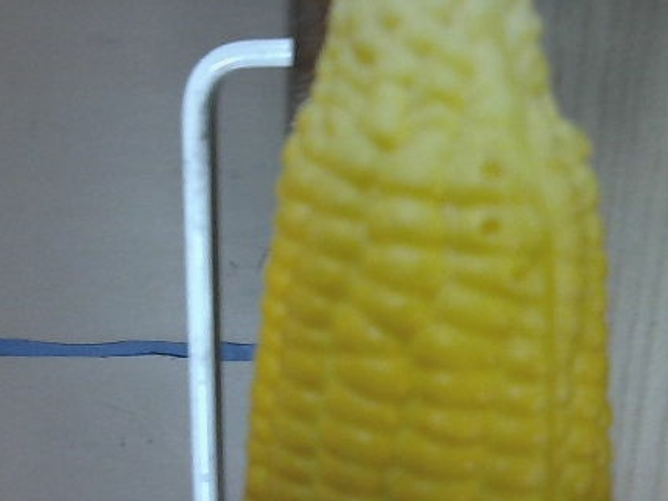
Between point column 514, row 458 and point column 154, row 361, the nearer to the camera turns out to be point column 514, row 458.
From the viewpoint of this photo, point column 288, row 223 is 9 cm away.
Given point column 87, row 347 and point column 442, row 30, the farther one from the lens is point column 87, row 347.
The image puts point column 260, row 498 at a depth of 10 cm.
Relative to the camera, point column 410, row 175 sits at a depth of 9 cm.
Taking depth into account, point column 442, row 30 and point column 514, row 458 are 5 cm apart.
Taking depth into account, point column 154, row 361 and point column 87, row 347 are 4 cm apart.
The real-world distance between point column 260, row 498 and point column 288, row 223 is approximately 4 cm.
